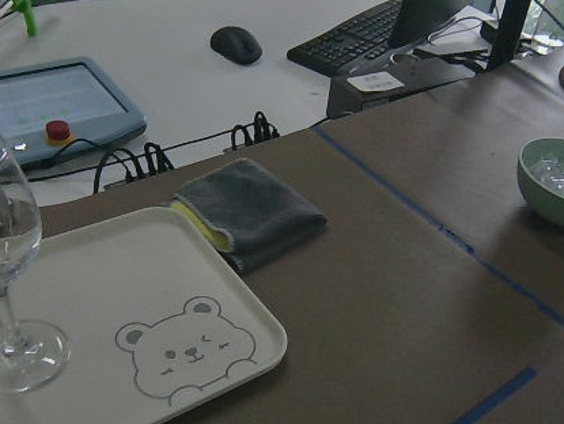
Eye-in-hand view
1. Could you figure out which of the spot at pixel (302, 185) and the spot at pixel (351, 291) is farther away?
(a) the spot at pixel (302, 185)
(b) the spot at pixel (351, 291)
(a) the spot at pixel (302, 185)
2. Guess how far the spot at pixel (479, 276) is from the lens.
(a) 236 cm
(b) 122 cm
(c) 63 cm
(c) 63 cm
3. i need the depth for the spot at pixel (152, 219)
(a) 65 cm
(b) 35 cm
(a) 65 cm
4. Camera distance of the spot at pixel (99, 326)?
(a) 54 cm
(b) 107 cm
(a) 54 cm
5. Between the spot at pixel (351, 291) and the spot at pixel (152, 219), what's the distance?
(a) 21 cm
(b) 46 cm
(a) 21 cm
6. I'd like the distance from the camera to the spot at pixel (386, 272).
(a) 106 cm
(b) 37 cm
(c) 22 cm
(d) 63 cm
(d) 63 cm
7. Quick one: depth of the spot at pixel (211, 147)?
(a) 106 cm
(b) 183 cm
(a) 106 cm
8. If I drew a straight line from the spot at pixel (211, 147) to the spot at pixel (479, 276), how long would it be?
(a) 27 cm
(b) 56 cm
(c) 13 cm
(b) 56 cm
